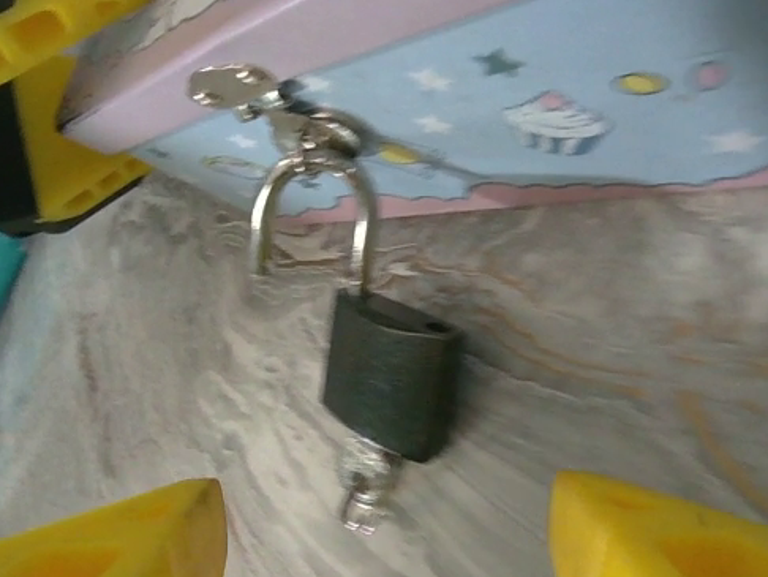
**In the approach direction, what's the distance between the fingertips and the padlock at pixel (389, 375)?**
34 millimeters

**What vertical jog, in the end effector's frame, puts the fingertips in line with the pale blue tin at pixel (632, 68)?**
Up: 61 millimeters

**Sideways adjustment for the pale blue tin at pixel (632, 68)?**
Right: 33 millimeters

**How far do I shift left or right to line up with the key at pixel (364, 490)?**
Left: 5 millimeters

**fingertips to the pale blue tin at pixel (632, 68), forward component along the gripper's axis only?**
17 millimeters

**The key at pixel (364, 490) — how far ahead of the fingertips along the approach axis?**
36 millimeters

